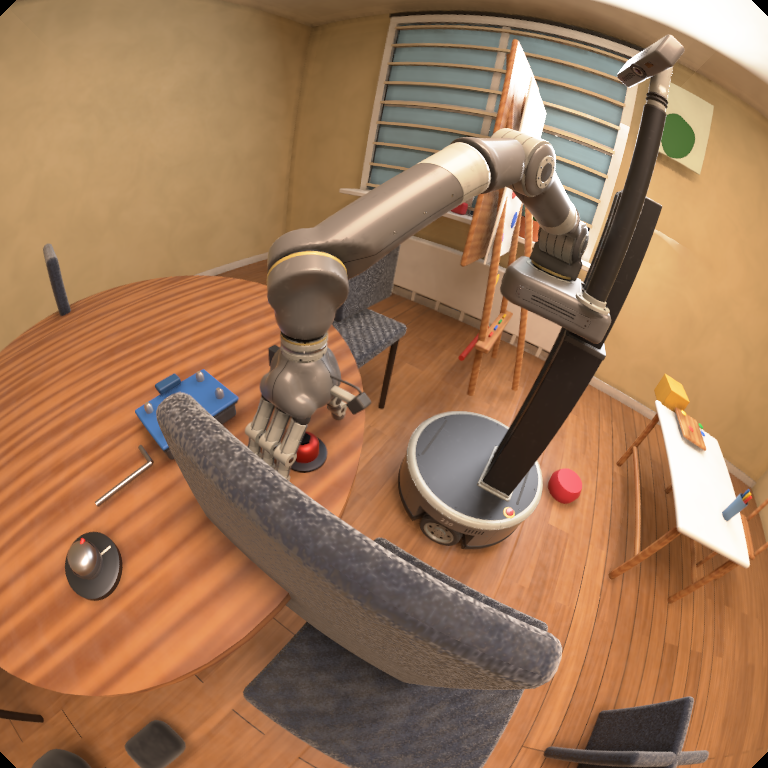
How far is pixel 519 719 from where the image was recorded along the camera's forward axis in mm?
600

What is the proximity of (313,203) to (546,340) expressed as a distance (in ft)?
8.790

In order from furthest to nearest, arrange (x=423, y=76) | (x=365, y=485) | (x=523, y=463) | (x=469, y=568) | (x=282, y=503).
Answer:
(x=423, y=76) > (x=365, y=485) > (x=469, y=568) > (x=523, y=463) > (x=282, y=503)

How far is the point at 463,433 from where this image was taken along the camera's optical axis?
4.363 feet

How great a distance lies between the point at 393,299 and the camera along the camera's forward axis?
2909mm

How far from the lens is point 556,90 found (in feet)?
4.243

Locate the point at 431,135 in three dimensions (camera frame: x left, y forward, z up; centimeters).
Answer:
(-36.9, 194.7, 192.9)

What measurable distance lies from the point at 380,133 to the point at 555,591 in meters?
3.277

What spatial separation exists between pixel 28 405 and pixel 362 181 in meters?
2.783

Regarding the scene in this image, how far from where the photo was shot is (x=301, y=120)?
2.515 m

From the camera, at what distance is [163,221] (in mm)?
2062

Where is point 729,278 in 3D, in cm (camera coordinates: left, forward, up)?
(-256.4, 127.3, 78.3)

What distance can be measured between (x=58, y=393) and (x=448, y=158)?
924mm

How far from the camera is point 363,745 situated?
0.301m

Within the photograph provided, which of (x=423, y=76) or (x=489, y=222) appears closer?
(x=489, y=222)

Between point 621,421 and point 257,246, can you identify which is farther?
point 257,246

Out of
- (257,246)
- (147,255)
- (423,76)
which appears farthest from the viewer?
(257,246)

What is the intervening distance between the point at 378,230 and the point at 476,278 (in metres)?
2.332

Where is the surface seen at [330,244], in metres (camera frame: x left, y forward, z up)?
(0.054, 0.299, 0.141)

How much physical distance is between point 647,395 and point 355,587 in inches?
116.66

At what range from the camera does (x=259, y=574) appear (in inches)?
13.94

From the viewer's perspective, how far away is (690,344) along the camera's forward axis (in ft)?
5.551
